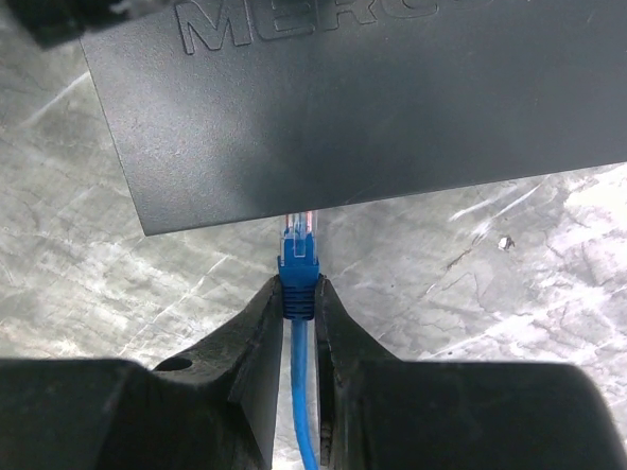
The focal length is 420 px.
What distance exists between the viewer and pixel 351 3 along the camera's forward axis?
97 millimetres

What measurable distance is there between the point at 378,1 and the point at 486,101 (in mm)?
37

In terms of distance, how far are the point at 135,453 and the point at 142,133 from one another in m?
0.089

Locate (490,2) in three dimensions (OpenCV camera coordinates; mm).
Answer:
(42, -55, 98)

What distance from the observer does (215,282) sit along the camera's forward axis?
15.4 cm

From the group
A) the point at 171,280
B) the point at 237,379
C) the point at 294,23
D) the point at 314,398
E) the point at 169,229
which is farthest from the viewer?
the point at 314,398

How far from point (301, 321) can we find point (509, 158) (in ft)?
0.280

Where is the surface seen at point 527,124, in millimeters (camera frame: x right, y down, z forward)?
(56, -29, 109)

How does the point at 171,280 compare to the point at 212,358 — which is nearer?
the point at 212,358

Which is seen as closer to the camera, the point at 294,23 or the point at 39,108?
the point at 294,23

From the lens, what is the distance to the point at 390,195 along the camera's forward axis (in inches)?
4.62

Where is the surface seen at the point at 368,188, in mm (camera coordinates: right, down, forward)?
(15, -13, 116)

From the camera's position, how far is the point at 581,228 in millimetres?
148

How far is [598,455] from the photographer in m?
0.029

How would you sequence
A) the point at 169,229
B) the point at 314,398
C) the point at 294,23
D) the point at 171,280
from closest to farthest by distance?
the point at 294,23 → the point at 169,229 → the point at 171,280 → the point at 314,398

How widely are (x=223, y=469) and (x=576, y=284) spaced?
0.148m

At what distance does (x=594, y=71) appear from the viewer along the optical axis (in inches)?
4.10

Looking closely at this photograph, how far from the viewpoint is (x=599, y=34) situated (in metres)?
0.101

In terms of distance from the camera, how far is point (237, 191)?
4.55 inches

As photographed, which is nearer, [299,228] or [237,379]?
[237,379]

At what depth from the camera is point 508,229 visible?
0.484 ft

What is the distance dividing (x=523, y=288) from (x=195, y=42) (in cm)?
13.9

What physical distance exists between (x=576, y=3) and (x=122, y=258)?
15.4 centimetres
